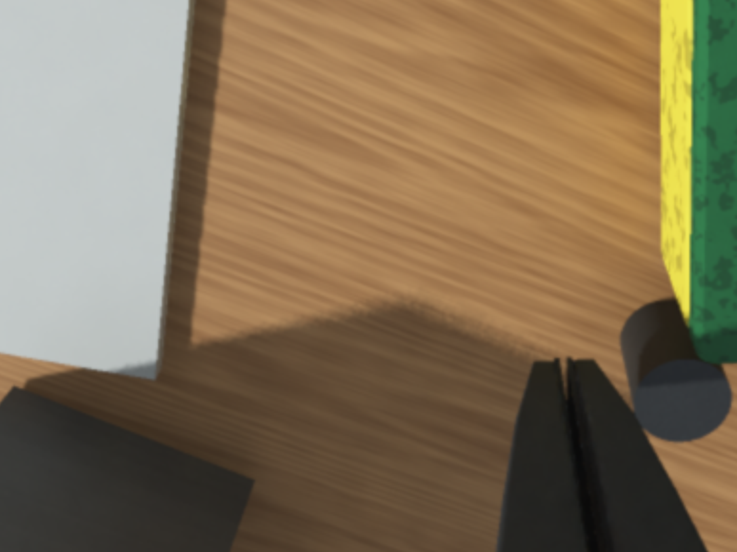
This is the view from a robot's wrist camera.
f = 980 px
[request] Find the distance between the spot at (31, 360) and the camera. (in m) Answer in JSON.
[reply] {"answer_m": 0.178}
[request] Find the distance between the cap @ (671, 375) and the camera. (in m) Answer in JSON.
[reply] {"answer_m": 0.143}
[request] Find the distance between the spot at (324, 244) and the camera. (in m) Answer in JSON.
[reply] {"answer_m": 0.161}
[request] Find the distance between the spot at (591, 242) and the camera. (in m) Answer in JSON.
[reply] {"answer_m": 0.156}
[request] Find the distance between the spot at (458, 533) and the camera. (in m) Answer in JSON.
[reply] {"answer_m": 0.186}
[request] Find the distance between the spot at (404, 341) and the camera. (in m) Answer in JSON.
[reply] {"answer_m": 0.168}
